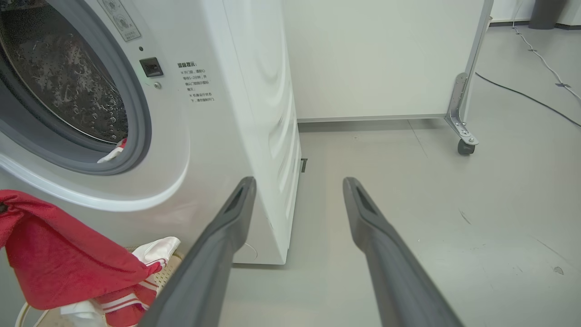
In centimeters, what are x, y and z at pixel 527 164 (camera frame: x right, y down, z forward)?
(77.8, -4.4, 68.7)

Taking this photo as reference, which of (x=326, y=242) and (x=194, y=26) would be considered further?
(x=326, y=242)

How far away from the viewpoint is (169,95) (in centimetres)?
28.3

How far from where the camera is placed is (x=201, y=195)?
1.242 ft

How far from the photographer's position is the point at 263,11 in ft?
1.334

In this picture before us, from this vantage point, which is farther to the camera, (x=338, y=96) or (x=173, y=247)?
(x=338, y=96)

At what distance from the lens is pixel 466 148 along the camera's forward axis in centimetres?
74.0

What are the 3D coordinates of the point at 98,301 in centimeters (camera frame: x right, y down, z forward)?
(-27.7, 18.2, 31.8)

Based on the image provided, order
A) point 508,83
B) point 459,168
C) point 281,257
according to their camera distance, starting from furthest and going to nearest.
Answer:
point 508,83, point 459,168, point 281,257

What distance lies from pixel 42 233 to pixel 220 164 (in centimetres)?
22.2

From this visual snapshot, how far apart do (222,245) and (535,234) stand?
771 millimetres

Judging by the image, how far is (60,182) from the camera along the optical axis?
0.429 metres

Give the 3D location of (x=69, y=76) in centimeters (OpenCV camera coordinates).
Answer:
(-52.6, -24.4, 52.3)

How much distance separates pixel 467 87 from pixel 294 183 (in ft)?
2.340

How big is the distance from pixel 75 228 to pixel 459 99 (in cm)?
109.6

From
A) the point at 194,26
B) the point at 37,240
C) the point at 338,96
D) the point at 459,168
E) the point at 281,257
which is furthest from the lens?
the point at 338,96

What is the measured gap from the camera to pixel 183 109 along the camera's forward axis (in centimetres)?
27.5

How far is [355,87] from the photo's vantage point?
2.700 ft

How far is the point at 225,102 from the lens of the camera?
265mm

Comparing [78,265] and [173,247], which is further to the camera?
[173,247]

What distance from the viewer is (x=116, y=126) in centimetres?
58.7

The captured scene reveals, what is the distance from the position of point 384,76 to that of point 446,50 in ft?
0.660

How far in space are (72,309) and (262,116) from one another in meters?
0.389
